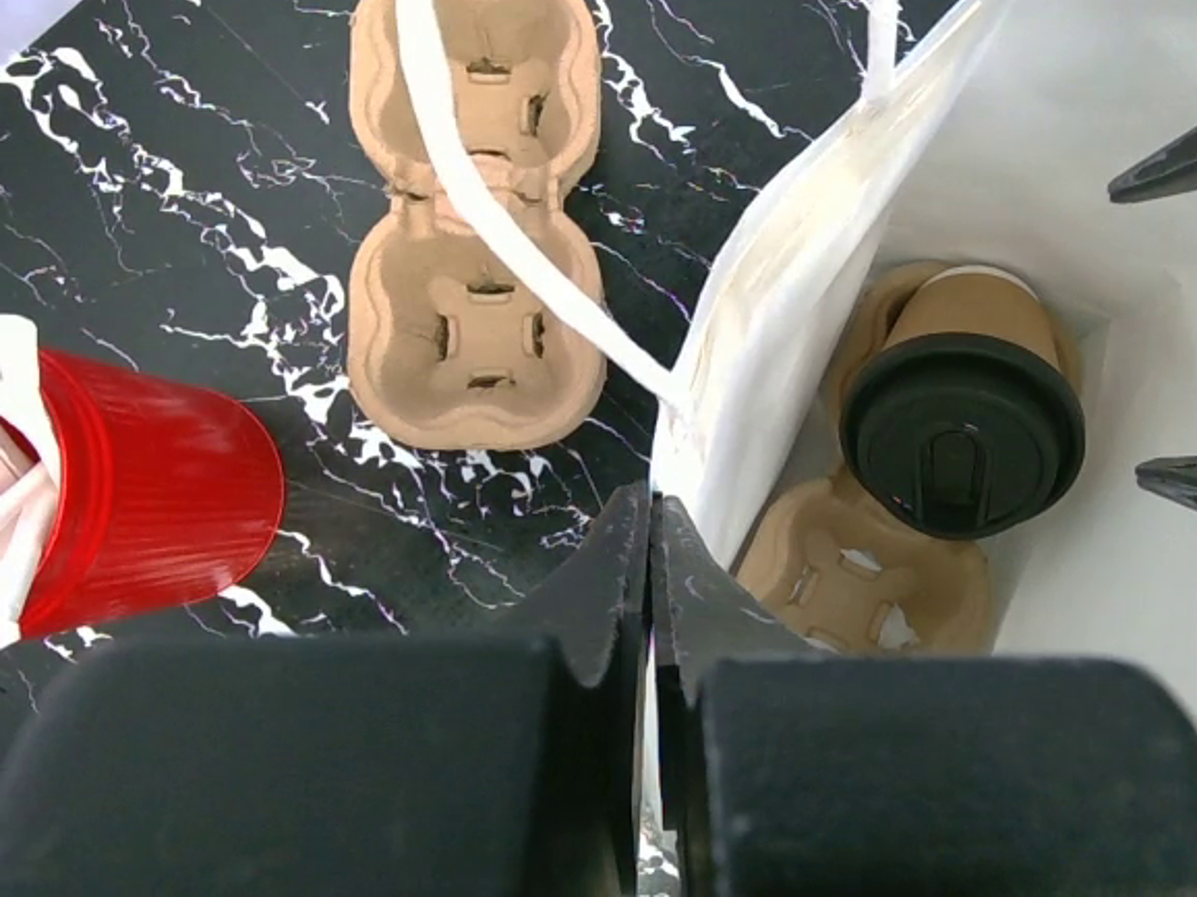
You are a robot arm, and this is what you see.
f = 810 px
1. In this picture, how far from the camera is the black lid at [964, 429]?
29.7 cm
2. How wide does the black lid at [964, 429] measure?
8.6 cm
